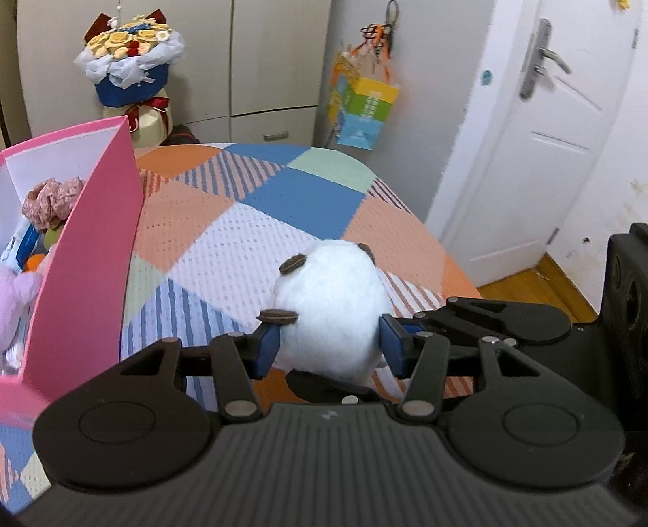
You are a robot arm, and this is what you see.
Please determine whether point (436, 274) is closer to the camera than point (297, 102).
yes
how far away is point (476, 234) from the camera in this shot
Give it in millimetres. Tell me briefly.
Judging by eye, point (476, 234) is 866 millimeters from the camera.
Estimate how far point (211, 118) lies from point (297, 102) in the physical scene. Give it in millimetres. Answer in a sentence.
Point (211, 118) lies at a distance from point (297, 102) of about 317 millimeters.
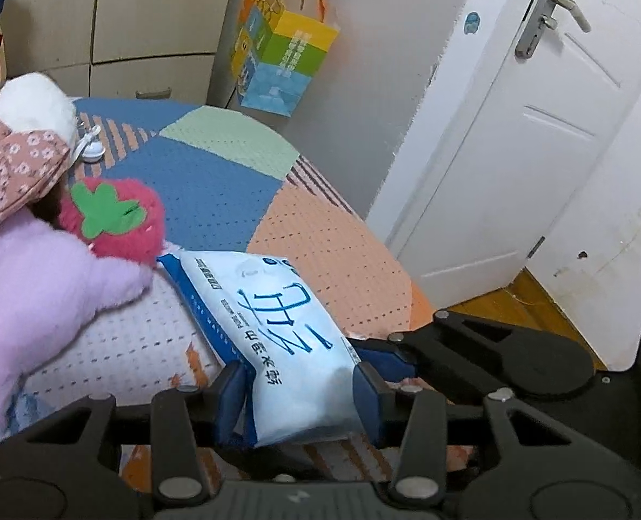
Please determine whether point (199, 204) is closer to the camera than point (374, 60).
yes
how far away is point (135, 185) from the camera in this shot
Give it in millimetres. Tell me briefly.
Judging by eye, point (135, 185) is 209 millimeters from the camera.
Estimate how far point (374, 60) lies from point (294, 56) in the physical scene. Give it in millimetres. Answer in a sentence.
Point (374, 60) lies at a distance from point (294, 56) of about 131 millimeters.
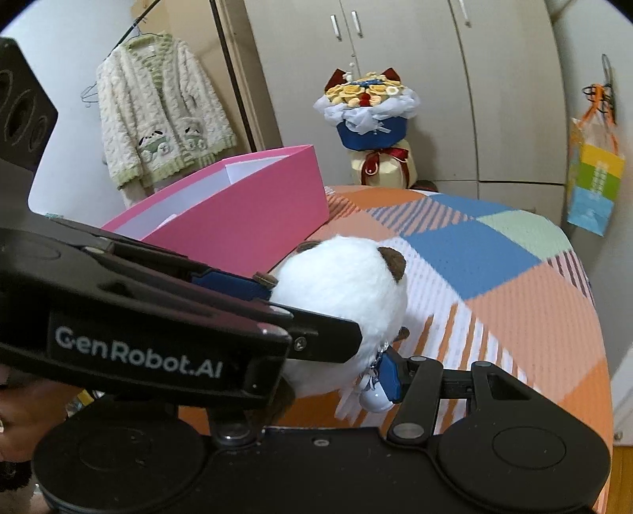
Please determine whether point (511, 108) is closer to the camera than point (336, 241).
no
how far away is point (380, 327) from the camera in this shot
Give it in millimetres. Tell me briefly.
Judging by eye, point (380, 327) is 124 millimeters from the camera.
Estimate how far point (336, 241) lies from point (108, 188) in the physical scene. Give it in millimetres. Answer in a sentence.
Point (336, 241) lies at a distance from point (108, 188) of about 1669 millimeters.
